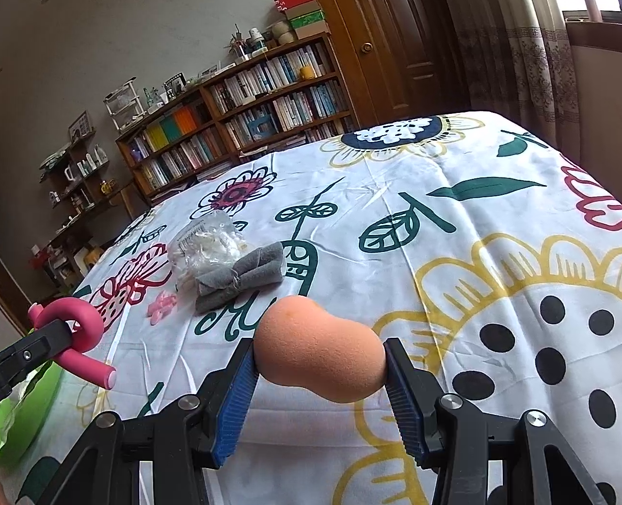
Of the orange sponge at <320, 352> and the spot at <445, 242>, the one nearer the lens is the orange sponge at <320, 352>.
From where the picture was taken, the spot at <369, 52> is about 1.551 m away.
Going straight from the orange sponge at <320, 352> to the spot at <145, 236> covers 0.473 m.
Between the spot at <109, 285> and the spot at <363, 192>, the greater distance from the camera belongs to the spot at <109, 285>.
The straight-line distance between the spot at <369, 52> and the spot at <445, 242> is 1.866 m.
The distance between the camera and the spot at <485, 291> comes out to 0.153 m.
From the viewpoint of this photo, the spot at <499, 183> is 0.228 m away.
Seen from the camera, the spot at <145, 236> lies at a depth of 0.467 m.
